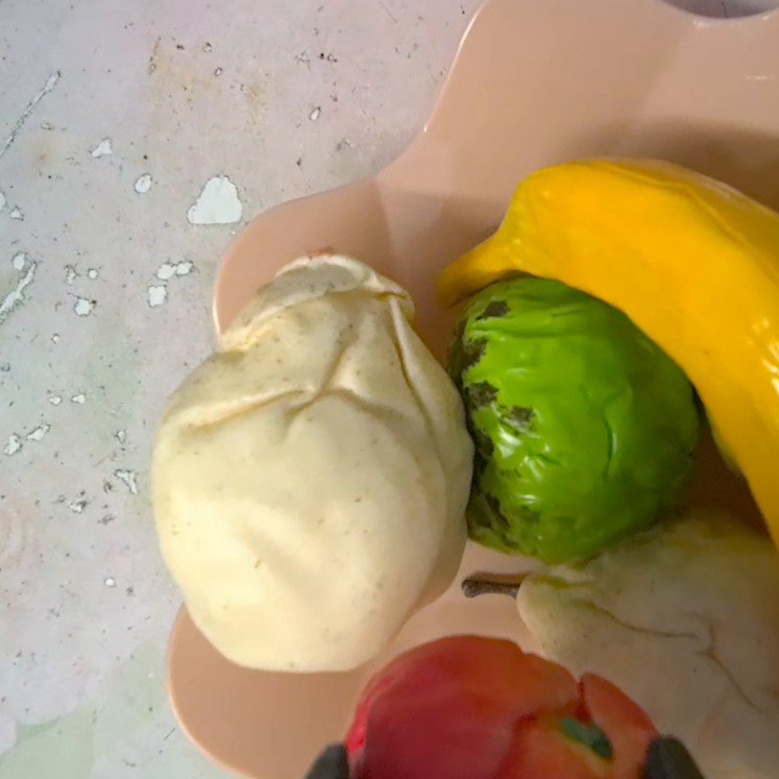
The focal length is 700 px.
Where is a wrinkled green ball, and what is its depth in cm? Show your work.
Location: (576, 396)
Edges: (563, 285), (593, 555)
Span in the image = √((593 − 563)² + (555 − 285)²) = 272 px
True span ≈ 5.7 cm
Depth = focal length × true span / span in the image = 700 × 5.7 / 272 = 14.7 cm
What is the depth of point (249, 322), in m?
0.14
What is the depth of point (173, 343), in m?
0.25
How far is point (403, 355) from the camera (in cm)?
14.5
